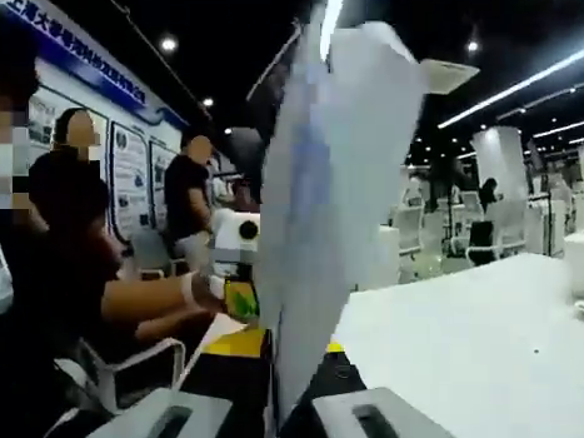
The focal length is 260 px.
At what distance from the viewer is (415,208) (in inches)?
108.19

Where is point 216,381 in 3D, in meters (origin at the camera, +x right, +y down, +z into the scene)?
(-0.022, 0.050, 0.067)

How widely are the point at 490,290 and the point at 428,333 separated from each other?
298 millimetres

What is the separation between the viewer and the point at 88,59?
1303 mm

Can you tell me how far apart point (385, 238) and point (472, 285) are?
1.486 meters

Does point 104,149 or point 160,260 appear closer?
point 104,149

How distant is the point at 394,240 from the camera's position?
82.56 inches

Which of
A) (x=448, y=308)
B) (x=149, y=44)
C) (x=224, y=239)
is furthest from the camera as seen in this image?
(x=149, y=44)

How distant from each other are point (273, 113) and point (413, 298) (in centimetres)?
87.8

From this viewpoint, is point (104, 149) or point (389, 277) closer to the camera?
point (104, 149)

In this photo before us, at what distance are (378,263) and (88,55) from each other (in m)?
2.939

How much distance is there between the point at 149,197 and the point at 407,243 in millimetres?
2865

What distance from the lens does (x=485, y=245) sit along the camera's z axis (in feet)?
5.738

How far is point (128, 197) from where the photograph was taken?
6.690 feet

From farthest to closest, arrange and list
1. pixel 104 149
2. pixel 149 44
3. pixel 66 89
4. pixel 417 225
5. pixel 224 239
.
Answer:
pixel 417 225 → pixel 149 44 → pixel 104 149 → pixel 66 89 → pixel 224 239

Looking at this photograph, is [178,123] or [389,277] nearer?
[389,277]

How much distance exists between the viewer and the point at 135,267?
203.8cm

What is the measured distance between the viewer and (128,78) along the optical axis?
1.971 metres

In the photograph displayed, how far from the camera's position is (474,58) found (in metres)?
2.280

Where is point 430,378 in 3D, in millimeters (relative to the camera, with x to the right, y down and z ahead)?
(215, 242, 305)

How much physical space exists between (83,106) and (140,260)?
1457 mm

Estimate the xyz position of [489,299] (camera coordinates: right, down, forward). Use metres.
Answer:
(0.503, 0.208, 0.505)

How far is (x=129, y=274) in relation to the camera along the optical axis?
6.274 ft
